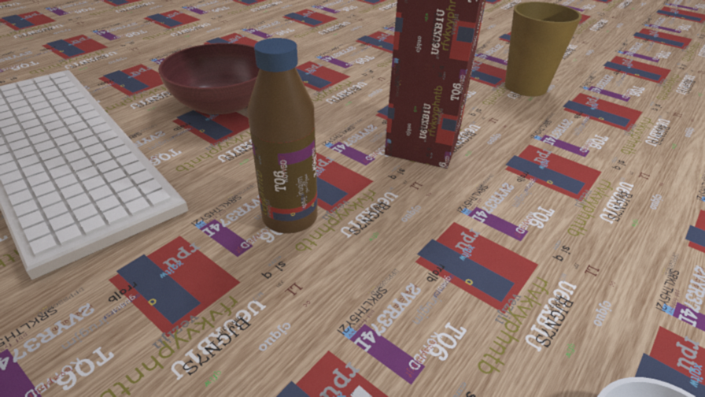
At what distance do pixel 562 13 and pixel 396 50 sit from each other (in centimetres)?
31.0

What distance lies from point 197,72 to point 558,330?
516mm

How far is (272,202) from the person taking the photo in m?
0.387

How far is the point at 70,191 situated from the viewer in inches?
16.51

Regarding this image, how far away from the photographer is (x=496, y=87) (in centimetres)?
64.3

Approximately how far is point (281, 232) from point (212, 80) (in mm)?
303

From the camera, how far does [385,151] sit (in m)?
0.502

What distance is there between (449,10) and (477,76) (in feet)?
0.972

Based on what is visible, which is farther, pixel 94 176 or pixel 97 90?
pixel 97 90

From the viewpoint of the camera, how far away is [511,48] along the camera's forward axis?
1.984 feet

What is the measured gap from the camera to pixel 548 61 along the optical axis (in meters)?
0.586

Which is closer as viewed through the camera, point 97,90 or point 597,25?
point 97,90

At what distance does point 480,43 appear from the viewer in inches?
30.22

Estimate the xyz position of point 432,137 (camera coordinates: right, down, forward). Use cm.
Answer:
(8.2, -6.3, 47.1)

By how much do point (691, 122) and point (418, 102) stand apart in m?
0.383

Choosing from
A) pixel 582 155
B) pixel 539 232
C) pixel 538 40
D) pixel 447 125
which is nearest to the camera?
pixel 539 232

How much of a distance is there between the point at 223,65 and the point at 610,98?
1.726 feet

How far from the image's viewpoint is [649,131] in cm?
56.0

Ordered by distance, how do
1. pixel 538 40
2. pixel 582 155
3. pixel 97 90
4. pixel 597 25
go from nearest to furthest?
pixel 582 155
pixel 538 40
pixel 97 90
pixel 597 25

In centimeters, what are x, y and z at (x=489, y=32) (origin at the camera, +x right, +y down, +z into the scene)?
(24.1, -29.2, 80.9)

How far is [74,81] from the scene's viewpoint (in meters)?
0.595

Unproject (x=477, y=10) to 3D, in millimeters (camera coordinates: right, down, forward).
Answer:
(105, -158, 385)

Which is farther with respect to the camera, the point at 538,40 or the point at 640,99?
the point at 640,99
